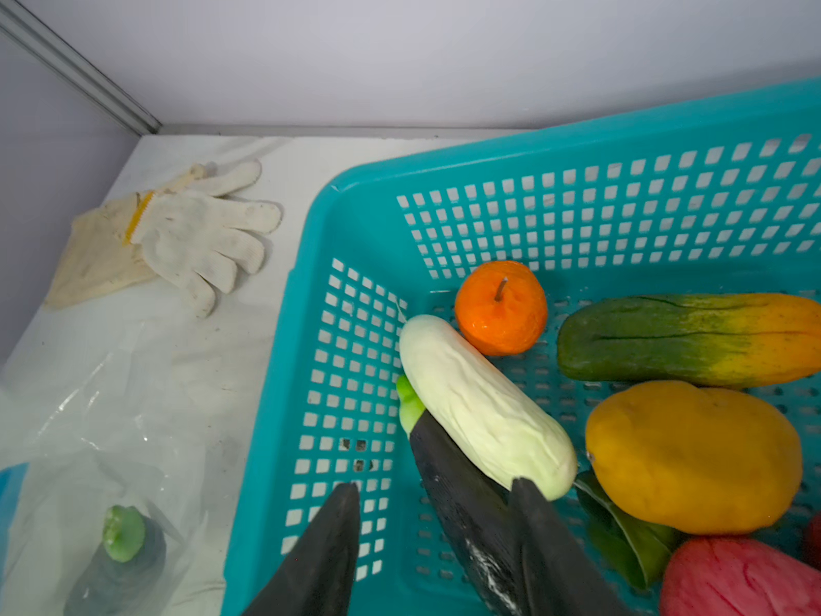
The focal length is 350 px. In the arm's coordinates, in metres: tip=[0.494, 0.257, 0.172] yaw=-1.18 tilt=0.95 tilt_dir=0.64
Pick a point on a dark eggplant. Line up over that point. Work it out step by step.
Dark eggplant: pixel (456, 477)
Going straight down, the gripper lands at: (493, 485)
Gap right in the image ≈ -0.020 m
Gap up in the image ≈ 0.004 m
Image right, in the arm's axes = (cos(yaw), sin(yaw)) = (cos(-1.18), sin(-1.18)) = (0.381, -0.925)
Image up, in the arm's axes = (-sin(yaw), cos(yaw)) = (0.925, 0.381)
Move = gap right * image right + gap up * image up = -0.020 * (0.381, -0.925) + 0.004 * (0.925, 0.381) = (-0.004, 0.020) m
New position = tip + move = (0.494, 0.257) + (-0.004, 0.020) = (0.490, 0.277) m
Length of the move = sqrt((-0.004)^2 + 0.020^2) = 0.02040 m
Lined up before the move (within 0.02 m)? 0.02040 >= 0.02, so no
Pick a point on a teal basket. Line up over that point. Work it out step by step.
Teal basket: pixel (636, 213)
Going straight down, the gripper lands at: (493, 485)
Gap right in the image ≈ 0.096 m
Gap up in the image ≈ 0.129 m
Image right, in the arm's axes = (cos(yaw), sin(yaw)) = (cos(-1.18), sin(-1.18)) = (0.381, -0.925)
Image up, in the arm's axes = (-sin(yaw), cos(yaw)) = (0.925, 0.381)
Move = gap right * image right + gap up * image up = 0.096 * (0.381, -0.925) + 0.129 * (0.925, 0.381) = (0.156, -0.040) m
New position = tip + move = (0.494, 0.257) + (0.156, -0.040) = (0.650, 0.217) m
Length of the move = sqrt(0.156^2 + (-0.040)^2) = 0.161 m
Lined up before the move (within 0.02 m)? 0.161 >= 0.02, so no
